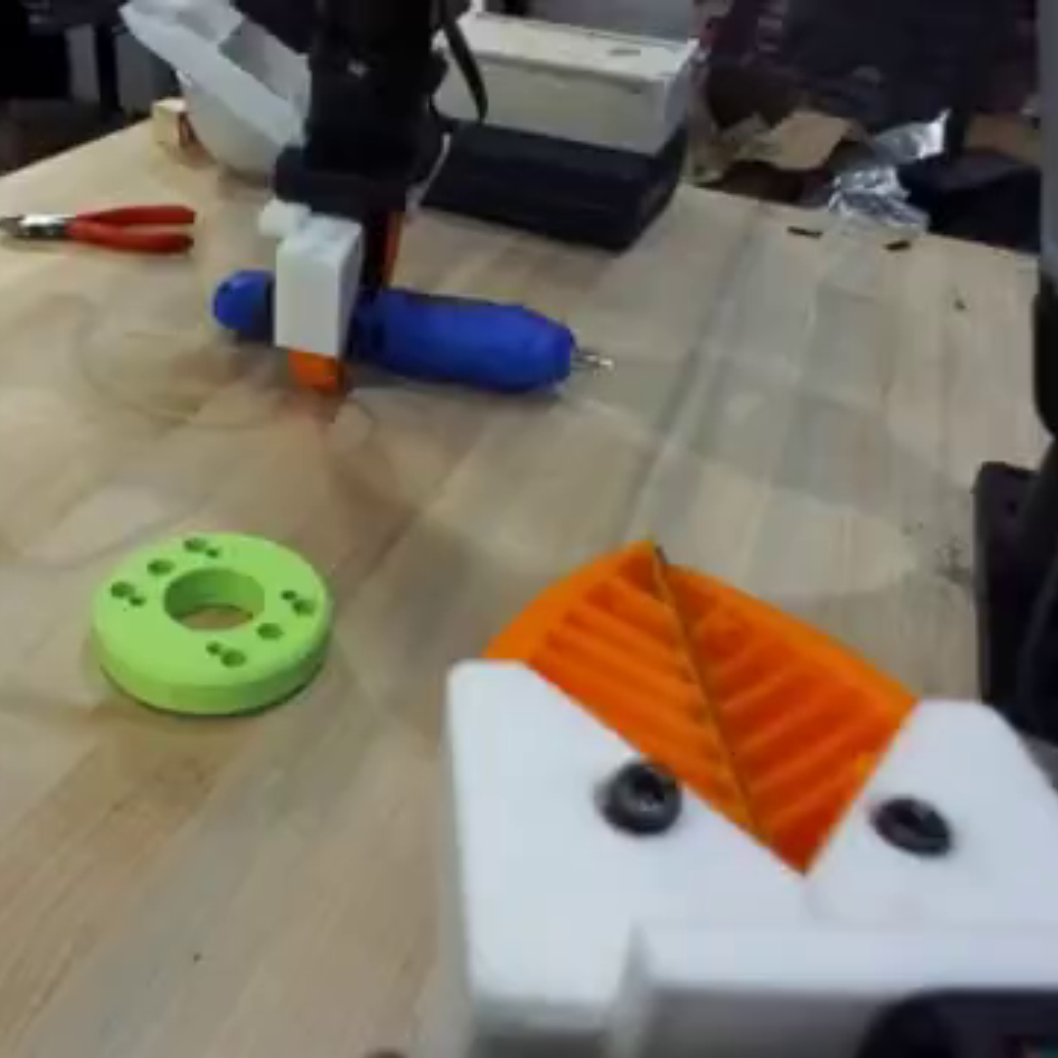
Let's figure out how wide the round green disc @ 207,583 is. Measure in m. I'd say 0.084m.
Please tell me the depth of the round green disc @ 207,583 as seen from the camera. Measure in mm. It's roughly 416mm from the lens.
